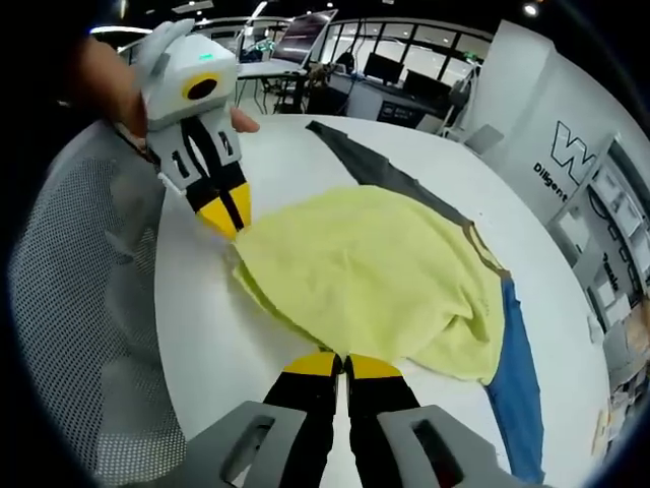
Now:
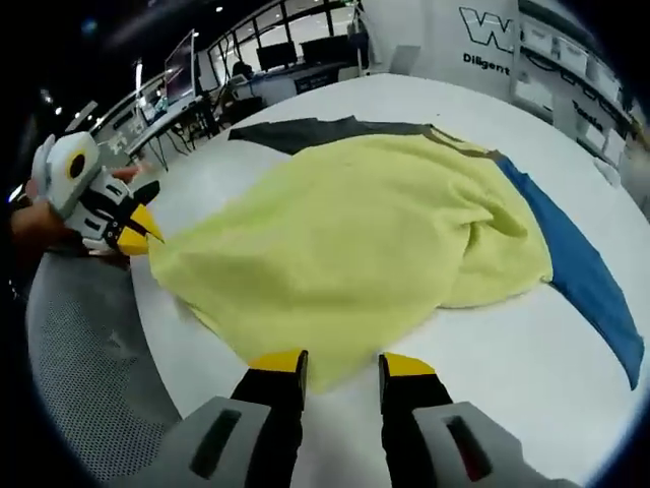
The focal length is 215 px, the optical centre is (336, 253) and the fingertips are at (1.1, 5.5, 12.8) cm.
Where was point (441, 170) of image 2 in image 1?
[458, 264]
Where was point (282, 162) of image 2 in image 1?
[349, 186]
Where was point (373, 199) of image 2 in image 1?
[398, 260]
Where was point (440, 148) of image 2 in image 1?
[467, 247]
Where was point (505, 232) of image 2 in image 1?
[473, 333]
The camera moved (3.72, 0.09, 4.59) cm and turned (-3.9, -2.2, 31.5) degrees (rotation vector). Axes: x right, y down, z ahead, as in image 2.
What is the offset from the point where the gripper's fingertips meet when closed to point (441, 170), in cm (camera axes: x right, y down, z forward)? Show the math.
Match in image 1: (458, 264)
Lens distortion: too large to triangulate
Depth by eye ≈ 21.5 cm
Right of the camera ≈ 12.1 cm
Down from the camera ≈ -9.7 cm
Offset = (right, down, depth) - fingertips = (12.1, -9.7, 21.5) - (1.1, 5.5, 12.8) = (11.0, -15.2, 8.7) cm
Between the fingers? no
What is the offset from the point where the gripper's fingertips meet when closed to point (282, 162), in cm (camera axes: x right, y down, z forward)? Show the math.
Match in image 1: (349, 186)
Lens distortion: too large to triangulate
Depth by eye ≈ 27.8 cm
Right of the camera ≈ -7.6 cm
Down from the camera ≈ -13.0 cm
Offset = (right, down, depth) - fingertips = (-7.6, -13.0, 27.8) - (1.1, 5.5, 12.8) = (-8.7, -18.5, 15.0) cm
Between the fingers? no
